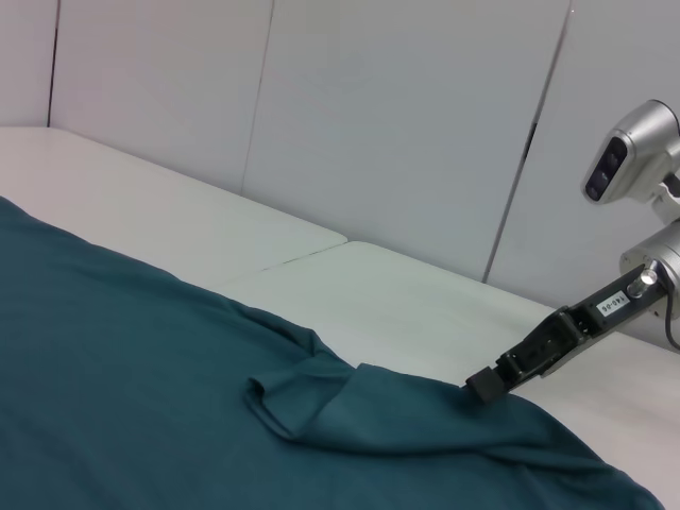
(1) I'm trying to tell which is farther from the camera, the surface at (113, 68) or the surface at (242, 483).
[a] the surface at (242, 483)
[b] the surface at (113, 68)
Solution: [b]
(2) Which object has the greater depth, the surface at (326, 320) or the surface at (560, 183)?
[a] the surface at (326, 320)
[b] the surface at (560, 183)
Solution: [b]
(3) How far apart, point to point, are the surface at (113, 68) and the surface at (84, 153)?
[a] 11.3 inches
[b] 5.9 inches
[c] 3.1 inches
[d] 21.3 inches
Solution: [b]
(4) Could you figure out which of the surface at (323, 301) and the surface at (87, 88) is farther away?
[a] the surface at (323, 301)
[b] the surface at (87, 88)
Solution: [b]
(5) What's the depth to the surface at (84, 153)?
[a] 22.9 inches
[b] 105.7 inches
[c] 63.5 inches
[d] 38.2 inches
Solution: [d]
(6) Tell me the distance between the surface at (323, 301) and the surface at (242, 483).
[a] 22.8 inches
[b] 5.9 inches
[c] 11.6 inches
[d] 3.0 inches
Solution: [c]
